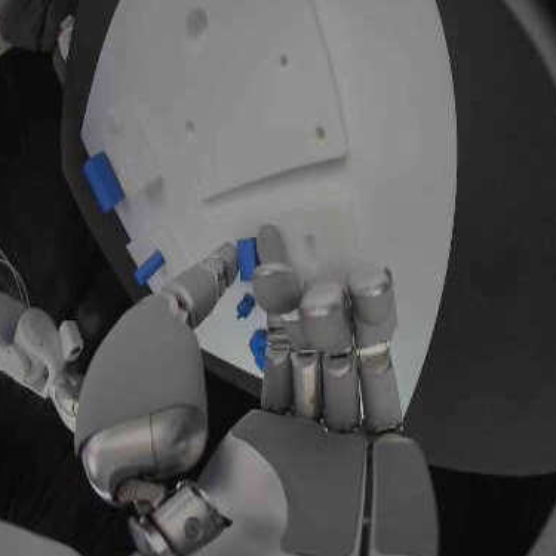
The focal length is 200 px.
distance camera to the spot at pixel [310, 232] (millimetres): 116
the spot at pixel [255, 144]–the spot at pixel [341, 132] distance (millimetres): 46
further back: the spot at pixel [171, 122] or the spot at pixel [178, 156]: spot at pixel [178, 156]
